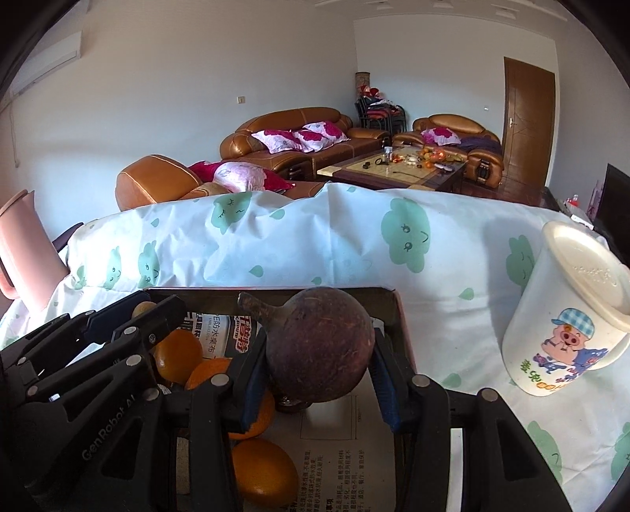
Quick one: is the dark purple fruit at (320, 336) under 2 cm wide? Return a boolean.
False

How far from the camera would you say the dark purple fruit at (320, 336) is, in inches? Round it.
3 in.

